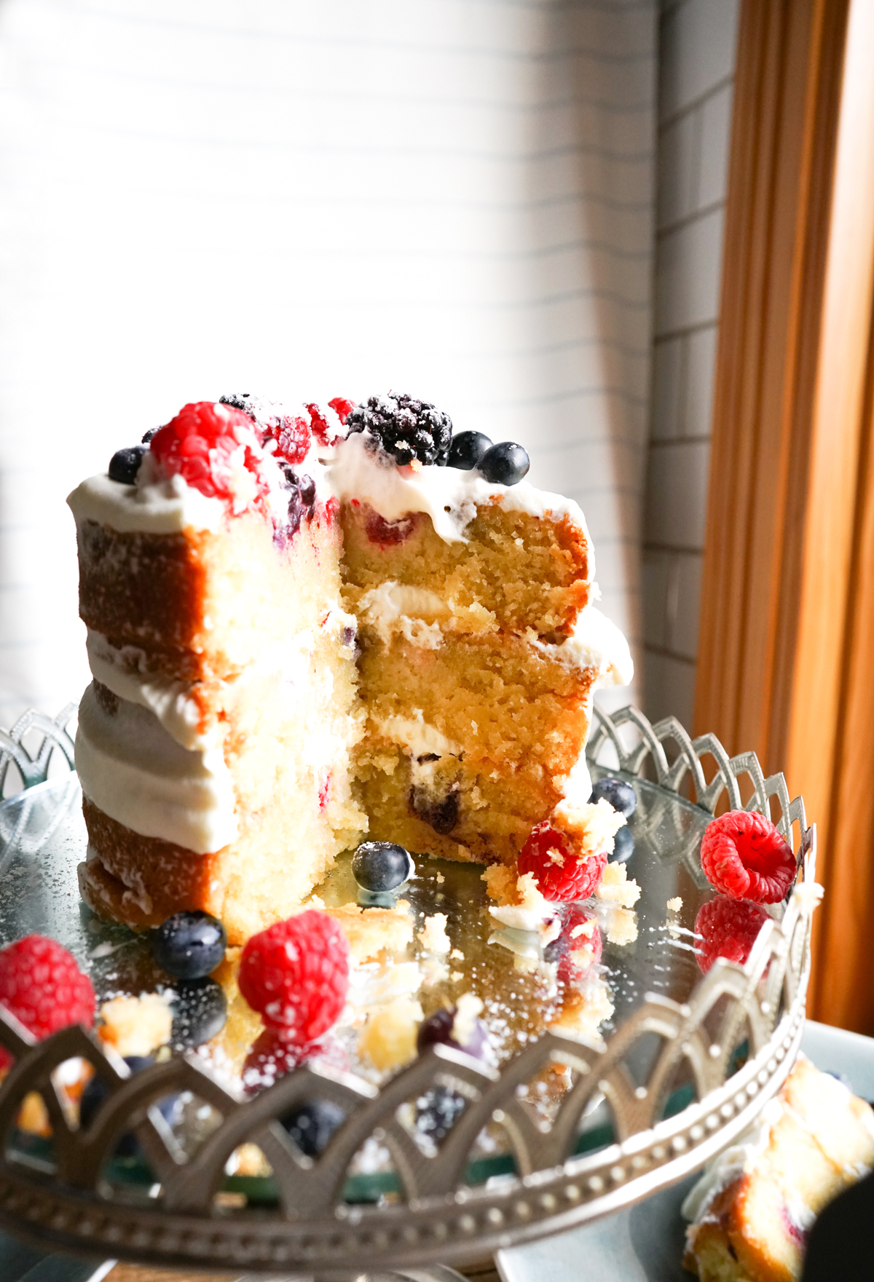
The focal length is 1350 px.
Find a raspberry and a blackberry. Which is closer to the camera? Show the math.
Raspberry: pixel (296, 975), depth ≈ 25.3 cm
Blackberry: pixel (404, 429), depth ≈ 32.9 cm
Depths: 25.3 < 32.9
Closer: raspberry
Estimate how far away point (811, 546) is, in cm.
38.9
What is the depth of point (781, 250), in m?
0.389
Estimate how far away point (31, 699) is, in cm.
42.2
